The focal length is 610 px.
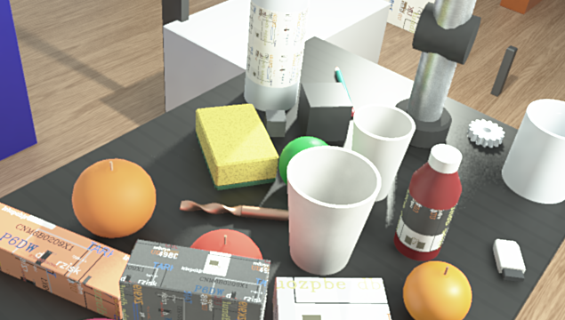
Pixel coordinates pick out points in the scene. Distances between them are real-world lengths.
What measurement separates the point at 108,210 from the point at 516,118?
227.9 centimetres

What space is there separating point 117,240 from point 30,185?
134mm

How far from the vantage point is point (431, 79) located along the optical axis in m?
0.773

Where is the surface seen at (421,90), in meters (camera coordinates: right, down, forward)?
(0.180, -0.090, 0.789)

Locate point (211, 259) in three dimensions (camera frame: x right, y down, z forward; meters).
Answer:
(-0.046, 0.064, 0.400)

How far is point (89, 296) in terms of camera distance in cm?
56.3

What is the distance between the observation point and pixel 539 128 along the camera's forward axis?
0.711m

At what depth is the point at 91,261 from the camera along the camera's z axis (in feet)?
1.881

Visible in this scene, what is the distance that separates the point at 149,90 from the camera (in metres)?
2.454

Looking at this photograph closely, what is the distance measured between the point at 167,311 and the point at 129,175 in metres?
0.251

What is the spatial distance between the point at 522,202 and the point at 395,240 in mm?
196

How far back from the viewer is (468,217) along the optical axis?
0.724m

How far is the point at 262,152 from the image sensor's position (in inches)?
28.36

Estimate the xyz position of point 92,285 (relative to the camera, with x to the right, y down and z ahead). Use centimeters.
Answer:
(-16.9, 11.2, 55.2)

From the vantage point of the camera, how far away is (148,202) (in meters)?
0.624

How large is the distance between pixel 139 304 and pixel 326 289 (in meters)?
0.228

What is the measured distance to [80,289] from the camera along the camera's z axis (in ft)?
1.843
